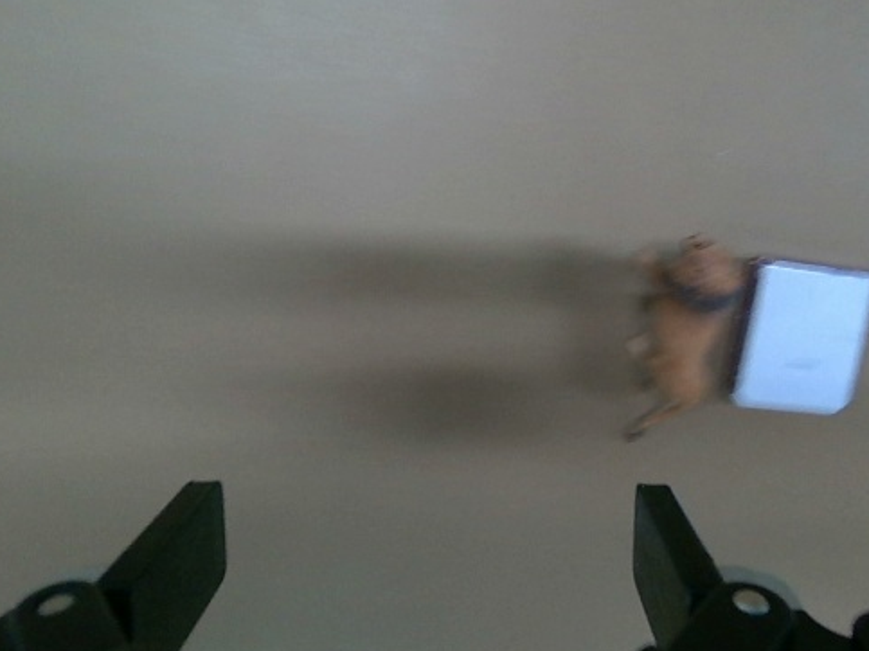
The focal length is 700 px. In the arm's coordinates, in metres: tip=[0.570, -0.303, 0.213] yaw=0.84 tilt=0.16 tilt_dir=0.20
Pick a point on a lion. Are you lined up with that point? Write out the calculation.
Lion: pixel (686, 333)
Going straight down, the gripper lands at: (403, 279)
Gap right in the picture ≈ 0.146 m
Gap up in the picture ≈ -0.028 m
Picture right, in the arm's axes = (cos(yaw), sin(yaw)) = (cos(0.84), sin(0.84)) = (0.667, 0.745)
Picture up, in the arm's axes = (-sin(yaw), cos(yaw)) = (-0.745, 0.667)
Move = gap right · picture right + gap up · picture up = 0.146 · (0.667, 0.745) + (-0.028) · (-0.745, 0.667) = (0.118, 0.090) m
Target = tip + move = (0.570, -0.303) + (0.118, 0.090) = (0.688, -0.213) m
Distance to move = √(0.118² + 0.090²) = 0.148 m
Lined up (within 0.02 m)? 0.148 ≥ 0.02, so no
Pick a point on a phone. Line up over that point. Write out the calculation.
Phone: pixel (806, 337)
Going straight down, the gripper lands at: (403, 279)
Gap right in the picture ≈ 0.235 m
Gap up in the picture ≈ -0.047 m
Picture right, in the arm's axes = (cos(yaw), sin(yaw)) = (cos(0.84), sin(0.84)) = (0.667, 0.745)
Picture up, in the arm's axes = (-sin(yaw), cos(yaw)) = (-0.745, 0.667)
Move = gap right · picture right + gap up · picture up = 0.235 · (0.667, 0.745) + (-0.047) · (-0.745, 0.667) = (0.192, 0.144) m
Target = tip + move = (0.570, -0.303) + (0.192, 0.144) = (0.762, -0.159) m
Distance to move = √(0.192² + 0.144²) = 0.240 m
Lined up before moving (within 0.02 m)? 0.240 ≥ 0.02, so no
